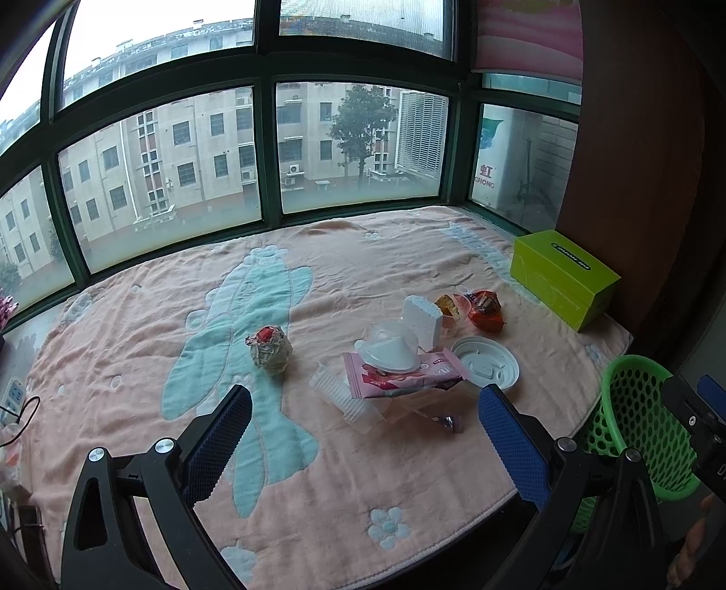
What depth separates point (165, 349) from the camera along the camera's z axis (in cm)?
35.2

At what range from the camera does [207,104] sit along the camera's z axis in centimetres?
45.7

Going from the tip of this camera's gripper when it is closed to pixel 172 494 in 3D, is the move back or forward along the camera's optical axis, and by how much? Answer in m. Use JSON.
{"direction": "back", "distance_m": 0.086}

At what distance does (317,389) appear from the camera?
321 mm

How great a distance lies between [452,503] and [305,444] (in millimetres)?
161

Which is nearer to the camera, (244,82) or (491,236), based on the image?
(244,82)

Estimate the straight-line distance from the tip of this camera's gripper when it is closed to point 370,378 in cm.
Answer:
13.5

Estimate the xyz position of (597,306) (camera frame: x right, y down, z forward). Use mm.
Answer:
(429, -4, 375)

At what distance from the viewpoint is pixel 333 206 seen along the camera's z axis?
78.7 cm

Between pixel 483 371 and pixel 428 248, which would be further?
pixel 428 248

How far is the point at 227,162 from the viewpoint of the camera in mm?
575

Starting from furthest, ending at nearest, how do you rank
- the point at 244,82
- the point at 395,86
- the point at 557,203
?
the point at 557,203 → the point at 395,86 → the point at 244,82

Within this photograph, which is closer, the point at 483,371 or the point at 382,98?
the point at 483,371

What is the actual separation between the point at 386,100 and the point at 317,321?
0.673 m

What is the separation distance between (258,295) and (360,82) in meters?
0.613

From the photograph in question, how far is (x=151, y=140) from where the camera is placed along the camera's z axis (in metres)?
0.439

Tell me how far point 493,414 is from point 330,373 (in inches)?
10.45

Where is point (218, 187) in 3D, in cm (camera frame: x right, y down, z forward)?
(-37.1, -31.3, 60.5)

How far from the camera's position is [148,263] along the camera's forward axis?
551 millimetres

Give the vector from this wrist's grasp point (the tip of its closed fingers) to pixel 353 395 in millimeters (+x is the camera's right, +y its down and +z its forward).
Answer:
(-8, 44, 116)

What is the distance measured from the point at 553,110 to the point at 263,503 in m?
0.968

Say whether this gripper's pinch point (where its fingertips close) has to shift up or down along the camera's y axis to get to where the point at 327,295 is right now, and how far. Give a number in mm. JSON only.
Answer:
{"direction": "up", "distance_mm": 57}

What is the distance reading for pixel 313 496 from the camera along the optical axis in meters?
0.217

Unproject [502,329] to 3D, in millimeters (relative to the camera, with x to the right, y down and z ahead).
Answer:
(223, 32, 406)

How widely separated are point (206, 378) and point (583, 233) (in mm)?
746

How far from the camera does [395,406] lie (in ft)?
0.991

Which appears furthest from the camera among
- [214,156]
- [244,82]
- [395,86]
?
[395,86]
